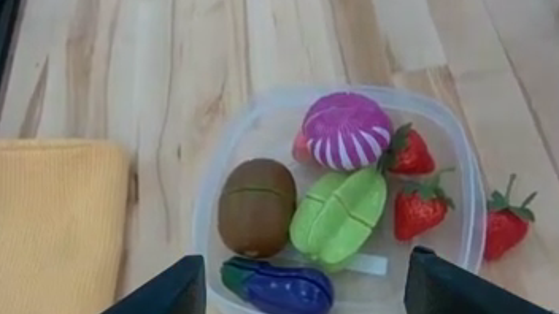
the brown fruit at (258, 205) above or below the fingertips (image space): Above.
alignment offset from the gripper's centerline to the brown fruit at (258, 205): Left by 0.3 inches, then down by 2.5 inches.
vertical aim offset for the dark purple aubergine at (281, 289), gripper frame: Down by 4.2 inches.
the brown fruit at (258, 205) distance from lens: 12.5 inches.
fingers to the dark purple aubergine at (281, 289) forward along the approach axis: 6.7 inches.
